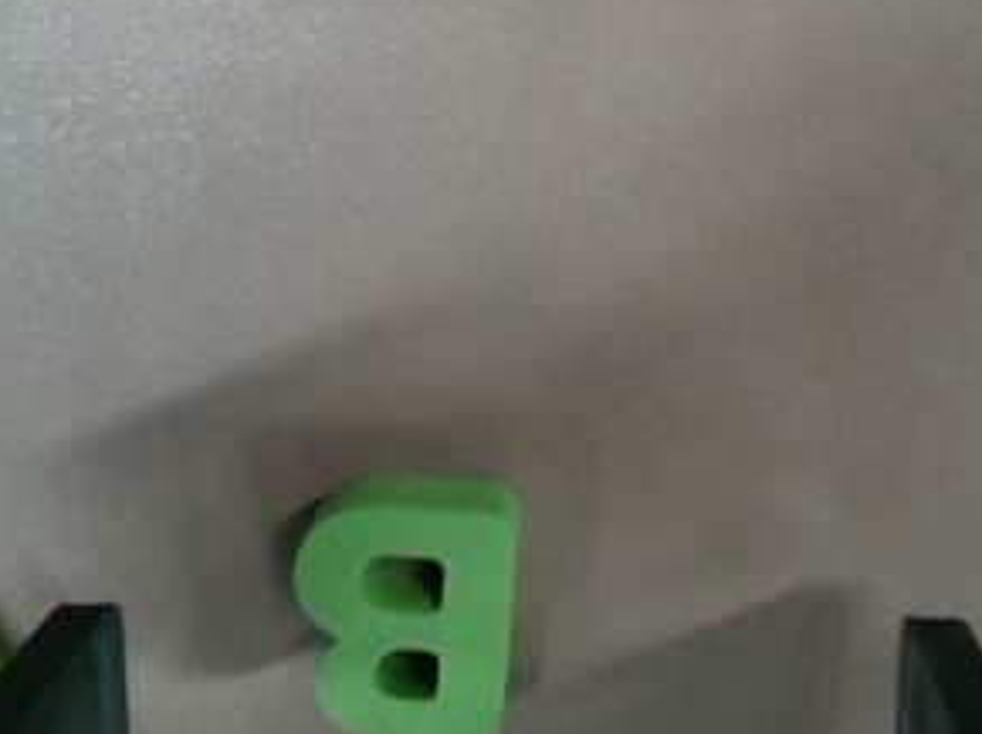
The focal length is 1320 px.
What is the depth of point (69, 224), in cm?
15.0
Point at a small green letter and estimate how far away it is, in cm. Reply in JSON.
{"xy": [408, 559], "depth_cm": 15.8}
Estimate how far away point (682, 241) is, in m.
0.150
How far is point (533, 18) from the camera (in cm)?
14.4
